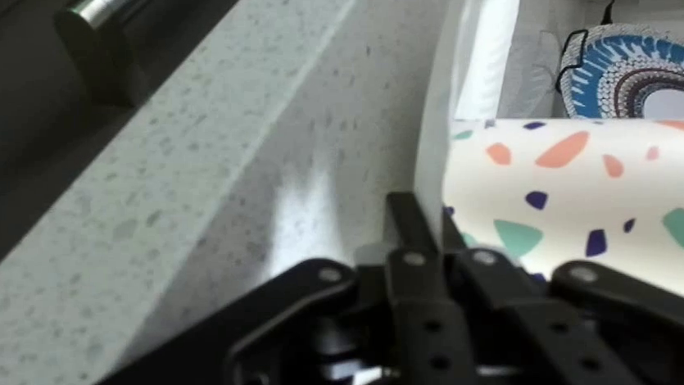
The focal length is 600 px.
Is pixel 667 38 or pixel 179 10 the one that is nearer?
pixel 179 10

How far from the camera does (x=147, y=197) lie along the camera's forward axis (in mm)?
120

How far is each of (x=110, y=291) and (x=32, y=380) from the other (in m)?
0.018

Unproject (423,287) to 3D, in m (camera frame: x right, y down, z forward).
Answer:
(0.015, 0.018, 0.116)

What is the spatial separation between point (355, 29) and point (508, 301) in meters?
0.091

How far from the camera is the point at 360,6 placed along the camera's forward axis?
169 mm

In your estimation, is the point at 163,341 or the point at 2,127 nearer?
the point at 163,341

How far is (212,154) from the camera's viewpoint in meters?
0.126

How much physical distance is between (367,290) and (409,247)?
1.4 cm

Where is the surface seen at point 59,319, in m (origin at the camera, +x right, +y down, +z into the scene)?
(-0.048, 0.022, 0.101)

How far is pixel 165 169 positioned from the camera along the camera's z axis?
0.414ft

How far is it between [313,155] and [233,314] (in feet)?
0.186

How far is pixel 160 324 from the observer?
103 millimetres

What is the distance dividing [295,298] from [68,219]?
0.050m

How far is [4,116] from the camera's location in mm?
210

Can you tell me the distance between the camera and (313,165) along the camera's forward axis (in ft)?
0.499

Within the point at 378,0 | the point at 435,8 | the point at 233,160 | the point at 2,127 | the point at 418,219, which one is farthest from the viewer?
the point at 435,8

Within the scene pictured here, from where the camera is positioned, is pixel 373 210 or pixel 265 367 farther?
pixel 373 210

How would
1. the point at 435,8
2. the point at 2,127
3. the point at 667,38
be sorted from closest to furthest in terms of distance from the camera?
the point at 2,127 → the point at 435,8 → the point at 667,38

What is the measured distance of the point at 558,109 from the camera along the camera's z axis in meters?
0.816

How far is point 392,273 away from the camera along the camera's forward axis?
0.122m

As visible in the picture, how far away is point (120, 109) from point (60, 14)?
0.118 feet

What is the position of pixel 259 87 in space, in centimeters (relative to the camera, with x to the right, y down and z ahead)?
(-2.0, -2.5, 14.2)
